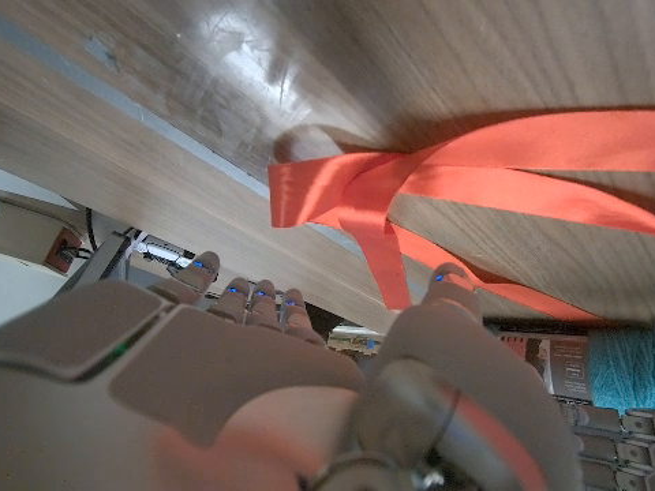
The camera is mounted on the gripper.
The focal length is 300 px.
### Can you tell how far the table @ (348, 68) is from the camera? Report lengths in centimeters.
Approximately 14.3 cm

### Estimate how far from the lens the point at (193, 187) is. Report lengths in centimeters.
Approximately 27.7 cm

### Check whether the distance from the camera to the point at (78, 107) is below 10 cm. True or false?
False

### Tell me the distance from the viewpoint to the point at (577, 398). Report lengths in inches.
Approximately 13.1 in

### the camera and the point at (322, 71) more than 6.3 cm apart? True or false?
True

